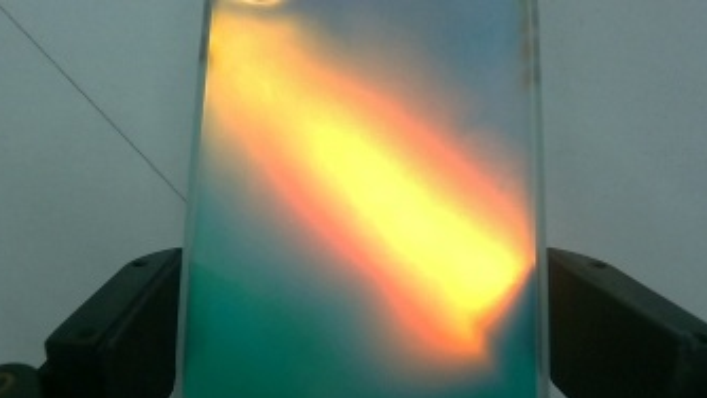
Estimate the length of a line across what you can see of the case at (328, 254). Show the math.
True span: about 6.4 cm
Edges: (185, 254), (545, 254)
Span in pixels = 545 - 185 = 360 px
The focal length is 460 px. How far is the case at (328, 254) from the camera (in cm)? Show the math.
Depth = focal length * true span / span in pixels = 460 * 6.4 / 360 = 8.2 cm
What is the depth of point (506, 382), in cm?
7.8
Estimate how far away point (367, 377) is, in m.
0.078
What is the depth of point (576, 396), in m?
0.081
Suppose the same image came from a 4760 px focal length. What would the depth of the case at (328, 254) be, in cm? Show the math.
Depth = focal length * true span / span in pixels = 4760 * 6.4 / 360 = 84.6 cm
